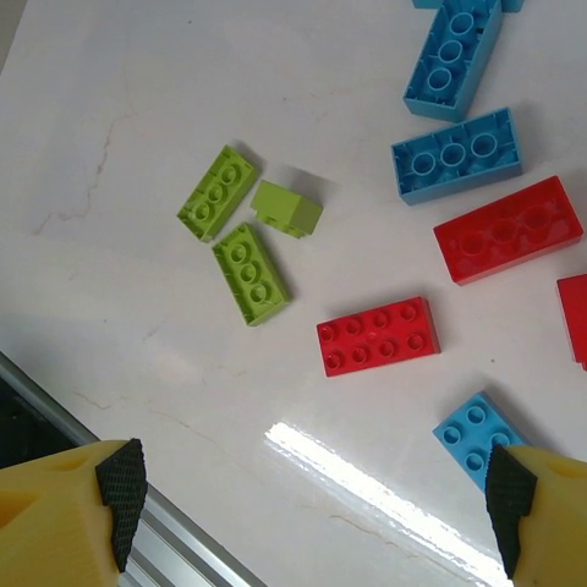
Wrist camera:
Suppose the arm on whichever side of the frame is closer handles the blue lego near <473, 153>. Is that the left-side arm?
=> no
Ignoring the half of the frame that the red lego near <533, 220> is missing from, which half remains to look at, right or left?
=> right
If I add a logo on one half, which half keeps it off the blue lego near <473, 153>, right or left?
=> left
